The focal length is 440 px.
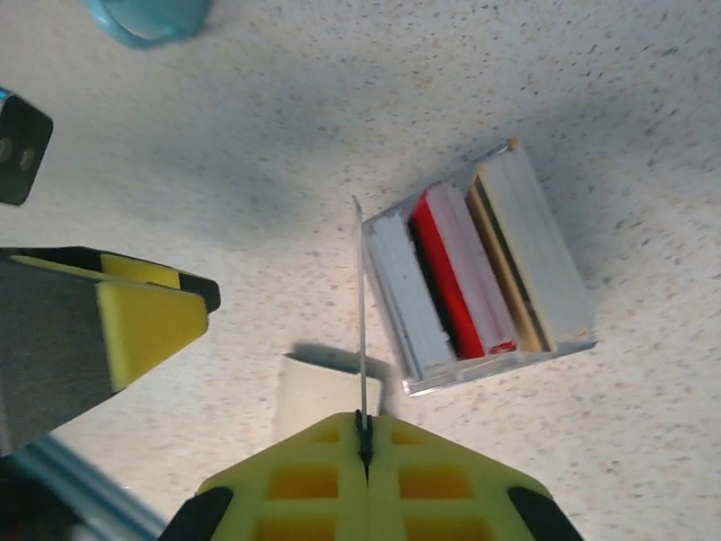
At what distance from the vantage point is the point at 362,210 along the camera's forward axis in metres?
0.311

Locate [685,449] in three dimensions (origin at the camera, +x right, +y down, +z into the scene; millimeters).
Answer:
(168, 91, 227)

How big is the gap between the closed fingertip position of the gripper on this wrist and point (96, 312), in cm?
9.4

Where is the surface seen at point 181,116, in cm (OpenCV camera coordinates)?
(-16.0, -14.0, 38.9)

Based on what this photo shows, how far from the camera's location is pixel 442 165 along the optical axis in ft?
0.946

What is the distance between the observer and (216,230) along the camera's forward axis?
0.366 m

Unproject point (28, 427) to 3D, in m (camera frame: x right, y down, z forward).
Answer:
(-0.098, 0.045, 0.128)

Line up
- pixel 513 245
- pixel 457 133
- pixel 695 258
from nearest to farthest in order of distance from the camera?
pixel 513 245, pixel 695 258, pixel 457 133

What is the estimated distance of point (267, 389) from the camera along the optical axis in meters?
0.337

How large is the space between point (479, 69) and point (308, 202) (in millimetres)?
147

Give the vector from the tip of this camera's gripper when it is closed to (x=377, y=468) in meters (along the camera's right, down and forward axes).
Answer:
(0.001, -0.005, -0.025)

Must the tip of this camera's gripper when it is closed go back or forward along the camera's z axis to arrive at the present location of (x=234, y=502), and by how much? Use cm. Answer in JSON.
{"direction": "back", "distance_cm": 3.3}

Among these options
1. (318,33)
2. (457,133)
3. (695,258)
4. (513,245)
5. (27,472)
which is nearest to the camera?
(513,245)

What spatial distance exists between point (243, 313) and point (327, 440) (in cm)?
28.5

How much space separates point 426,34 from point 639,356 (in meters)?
0.241

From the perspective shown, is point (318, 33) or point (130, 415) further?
point (130, 415)

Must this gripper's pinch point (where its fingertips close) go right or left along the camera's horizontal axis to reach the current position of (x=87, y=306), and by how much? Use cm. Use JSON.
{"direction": "left", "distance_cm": 8.4}

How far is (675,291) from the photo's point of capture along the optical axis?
232 mm

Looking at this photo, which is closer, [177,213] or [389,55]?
[389,55]

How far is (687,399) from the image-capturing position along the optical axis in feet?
0.747

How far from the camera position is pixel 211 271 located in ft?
1.201

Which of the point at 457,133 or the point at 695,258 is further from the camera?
the point at 457,133

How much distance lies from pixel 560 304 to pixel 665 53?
6.60 inches

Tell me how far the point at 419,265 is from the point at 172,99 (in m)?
0.298

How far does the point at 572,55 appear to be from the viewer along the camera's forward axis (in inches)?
10.17

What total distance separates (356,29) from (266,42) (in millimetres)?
81

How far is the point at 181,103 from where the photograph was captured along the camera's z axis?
0.389 m
